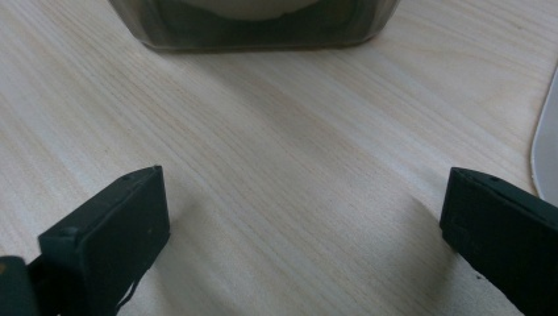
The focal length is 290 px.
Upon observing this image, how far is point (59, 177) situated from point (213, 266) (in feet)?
0.223

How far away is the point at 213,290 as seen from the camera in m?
0.089

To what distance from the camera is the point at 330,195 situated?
103 mm

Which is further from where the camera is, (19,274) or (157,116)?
(157,116)

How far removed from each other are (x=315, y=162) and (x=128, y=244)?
0.068m

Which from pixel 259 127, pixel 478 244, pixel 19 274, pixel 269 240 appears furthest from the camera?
pixel 259 127

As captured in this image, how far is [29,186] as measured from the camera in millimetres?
104

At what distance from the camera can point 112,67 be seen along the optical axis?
0.130m

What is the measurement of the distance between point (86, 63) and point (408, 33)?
0.509 feet

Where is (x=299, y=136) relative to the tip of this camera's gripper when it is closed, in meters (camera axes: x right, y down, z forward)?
(0.000, -0.017, 0.002)

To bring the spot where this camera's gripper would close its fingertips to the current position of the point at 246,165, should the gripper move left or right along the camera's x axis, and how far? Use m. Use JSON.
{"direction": "left", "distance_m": 0.021}

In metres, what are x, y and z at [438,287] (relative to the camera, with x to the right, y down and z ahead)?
(0.051, 0.041, 0.090)

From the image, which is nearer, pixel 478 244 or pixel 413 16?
pixel 478 244

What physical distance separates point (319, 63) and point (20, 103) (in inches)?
5.14

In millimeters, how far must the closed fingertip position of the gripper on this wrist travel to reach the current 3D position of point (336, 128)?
26

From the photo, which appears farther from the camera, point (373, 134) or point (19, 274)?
point (373, 134)

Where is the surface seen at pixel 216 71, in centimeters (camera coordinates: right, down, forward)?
(-2.8, -3.9, 12.9)

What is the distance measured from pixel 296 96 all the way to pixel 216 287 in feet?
0.263

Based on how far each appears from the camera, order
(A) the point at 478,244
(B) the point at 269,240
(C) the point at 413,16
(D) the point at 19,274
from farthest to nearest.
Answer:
(C) the point at 413,16 > (B) the point at 269,240 > (A) the point at 478,244 > (D) the point at 19,274

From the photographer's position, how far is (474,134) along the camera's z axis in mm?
115

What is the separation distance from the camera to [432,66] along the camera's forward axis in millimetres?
131

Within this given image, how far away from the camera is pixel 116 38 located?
0.138 meters

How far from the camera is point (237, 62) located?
13.2 cm

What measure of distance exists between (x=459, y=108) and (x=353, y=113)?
0.151 feet

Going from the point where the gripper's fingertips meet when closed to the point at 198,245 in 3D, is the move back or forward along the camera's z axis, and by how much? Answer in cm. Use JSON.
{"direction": "back", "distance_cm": 1.7}

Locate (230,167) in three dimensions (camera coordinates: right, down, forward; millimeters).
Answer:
(-18, 3, 108)

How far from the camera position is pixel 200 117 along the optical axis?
0.118 m
